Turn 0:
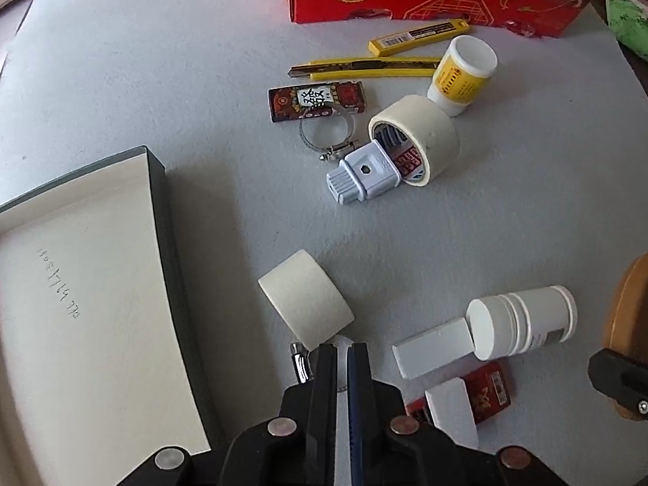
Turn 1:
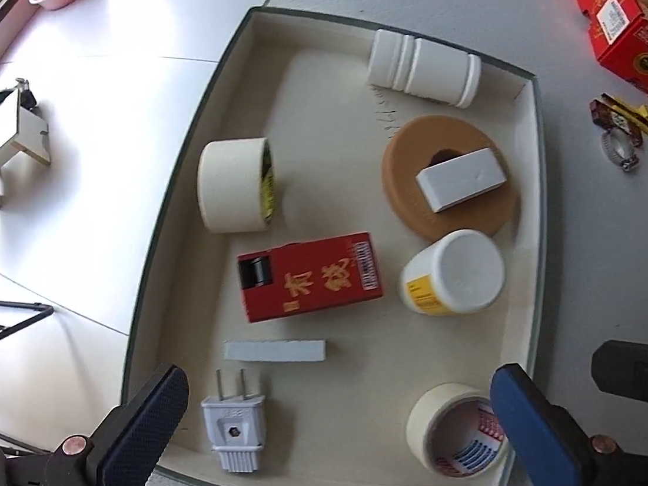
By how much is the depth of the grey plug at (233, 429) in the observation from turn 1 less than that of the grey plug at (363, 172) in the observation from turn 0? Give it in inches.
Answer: 2.0
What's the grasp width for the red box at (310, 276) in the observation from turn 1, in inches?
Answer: 1.3
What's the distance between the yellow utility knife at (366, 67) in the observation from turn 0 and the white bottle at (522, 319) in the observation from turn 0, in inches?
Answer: 7.8
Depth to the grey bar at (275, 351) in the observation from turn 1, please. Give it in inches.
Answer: 6.3
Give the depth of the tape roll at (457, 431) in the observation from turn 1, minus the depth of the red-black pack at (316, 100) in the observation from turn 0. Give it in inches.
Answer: -1.5
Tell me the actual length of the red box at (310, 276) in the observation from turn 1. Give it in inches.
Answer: 2.6
